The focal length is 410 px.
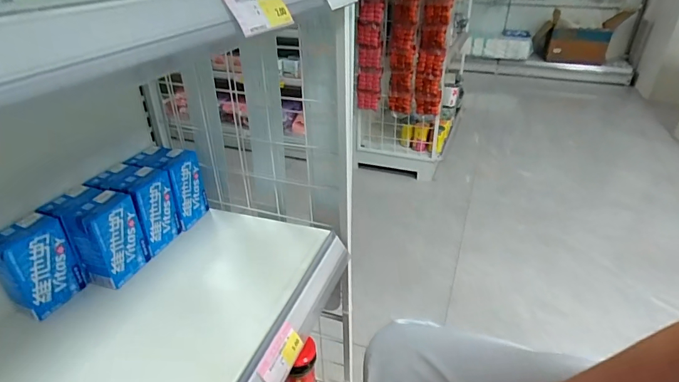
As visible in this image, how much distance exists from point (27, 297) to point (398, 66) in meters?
1.33

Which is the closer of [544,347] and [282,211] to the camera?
[282,211]

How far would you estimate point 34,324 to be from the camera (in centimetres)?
47.5

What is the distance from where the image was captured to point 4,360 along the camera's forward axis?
1.377 feet

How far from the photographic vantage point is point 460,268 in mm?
1246

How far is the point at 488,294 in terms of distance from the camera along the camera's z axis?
4.037 ft

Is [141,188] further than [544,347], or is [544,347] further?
[544,347]

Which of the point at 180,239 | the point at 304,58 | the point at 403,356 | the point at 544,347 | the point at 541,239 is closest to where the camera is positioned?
the point at 403,356

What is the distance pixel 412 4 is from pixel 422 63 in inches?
8.06

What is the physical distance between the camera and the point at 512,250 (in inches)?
55.35

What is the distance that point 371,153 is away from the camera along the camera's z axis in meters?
1.81

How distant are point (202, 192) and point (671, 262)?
150.1 centimetres

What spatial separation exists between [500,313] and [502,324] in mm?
32

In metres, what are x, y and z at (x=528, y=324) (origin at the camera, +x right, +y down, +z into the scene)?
(0.553, 0.390, 1.212)

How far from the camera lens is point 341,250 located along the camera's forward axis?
606 mm

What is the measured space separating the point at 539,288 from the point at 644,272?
39.2 centimetres

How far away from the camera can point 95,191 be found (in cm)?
52.7

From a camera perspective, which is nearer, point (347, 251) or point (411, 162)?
point (347, 251)

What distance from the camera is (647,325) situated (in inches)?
47.97

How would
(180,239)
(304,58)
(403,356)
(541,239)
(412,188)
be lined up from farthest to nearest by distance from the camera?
1. (412,188)
2. (541,239)
3. (180,239)
4. (304,58)
5. (403,356)

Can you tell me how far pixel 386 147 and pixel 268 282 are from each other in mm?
1284

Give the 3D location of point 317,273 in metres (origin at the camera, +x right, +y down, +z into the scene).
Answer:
(-0.030, 0.110, 0.552)

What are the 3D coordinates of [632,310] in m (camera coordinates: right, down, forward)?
(0.875, 0.358, 1.237)
